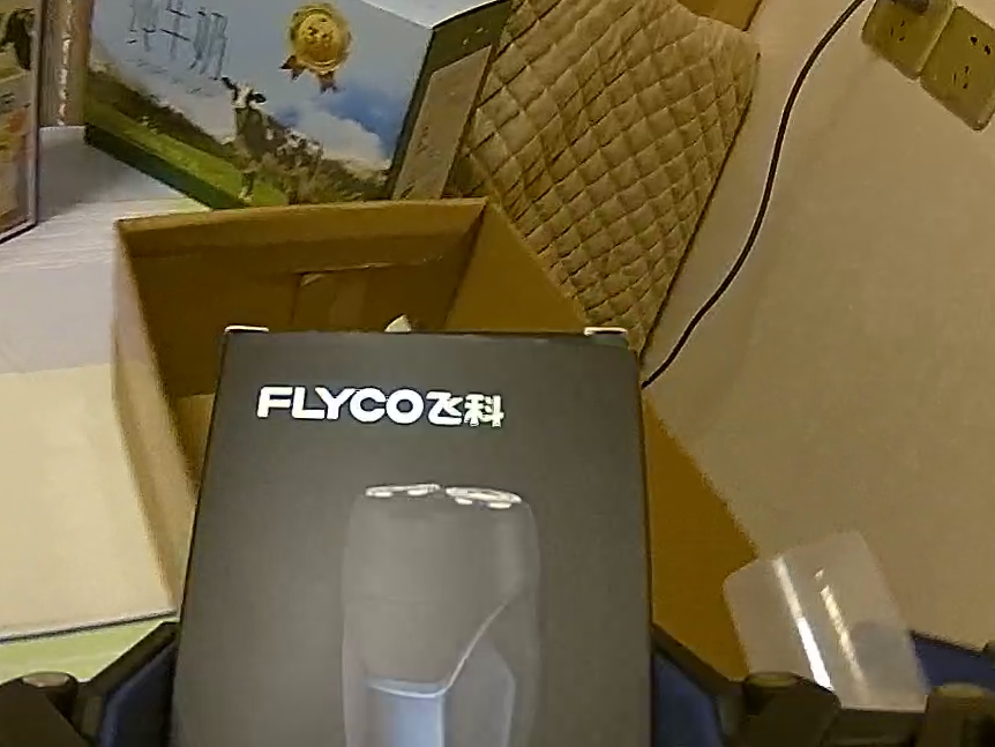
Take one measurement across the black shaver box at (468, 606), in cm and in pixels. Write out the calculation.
Real size ≈ 7.5 cm
Opposite edges: (186, 588), (649, 618)
Size in the image = √((649 − 186)² + (618 − 588)²) = 464 px
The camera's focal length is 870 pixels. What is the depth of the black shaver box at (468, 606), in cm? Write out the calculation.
Depth = focal length × real size / size in the image = 870 × 7.5 / 464 = 14.1 cm
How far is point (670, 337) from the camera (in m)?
1.031
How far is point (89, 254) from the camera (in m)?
0.567
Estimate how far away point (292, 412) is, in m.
0.149
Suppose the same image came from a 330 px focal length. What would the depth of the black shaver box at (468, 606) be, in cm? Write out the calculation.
Depth = focal length × real size / size in the image = 330 × 7.5 / 464 = 5.3 cm
